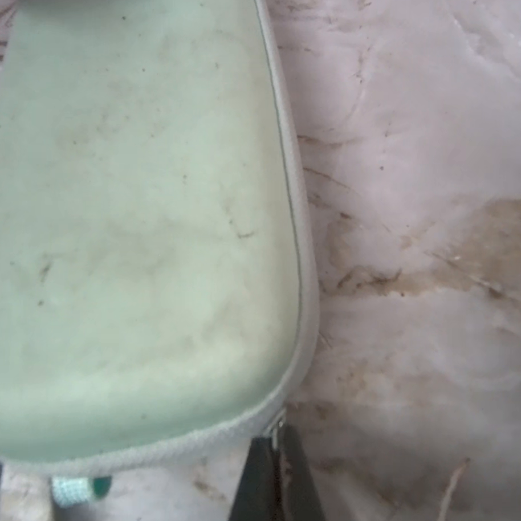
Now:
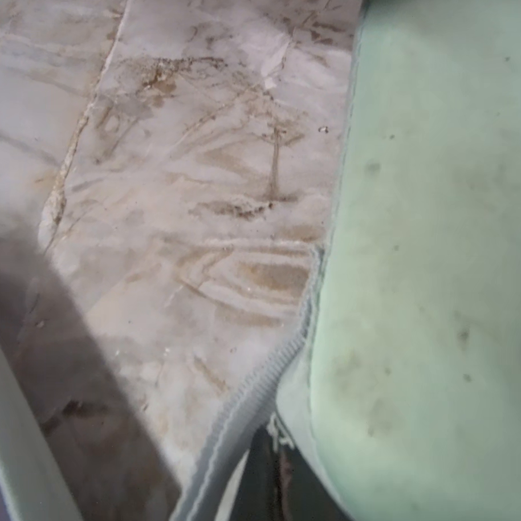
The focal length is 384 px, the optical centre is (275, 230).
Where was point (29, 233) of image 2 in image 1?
out of view
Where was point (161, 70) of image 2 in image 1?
out of view
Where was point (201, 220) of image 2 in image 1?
out of view
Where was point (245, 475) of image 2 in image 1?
on the gripper
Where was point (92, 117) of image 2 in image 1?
out of view
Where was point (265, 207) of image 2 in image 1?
out of view
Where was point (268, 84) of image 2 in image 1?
out of view
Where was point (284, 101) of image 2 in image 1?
out of view
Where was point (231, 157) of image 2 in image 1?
out of view
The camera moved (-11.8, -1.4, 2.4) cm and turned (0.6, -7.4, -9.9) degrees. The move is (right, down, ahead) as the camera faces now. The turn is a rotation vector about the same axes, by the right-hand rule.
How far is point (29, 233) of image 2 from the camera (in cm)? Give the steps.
Match in image 1: out of view, so can't triangulate
Depth by eye: about 16.0 cm
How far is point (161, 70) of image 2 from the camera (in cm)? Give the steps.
Match in image 1: out of view, so can't triangulate
Depth by eye: about 18.9 cm
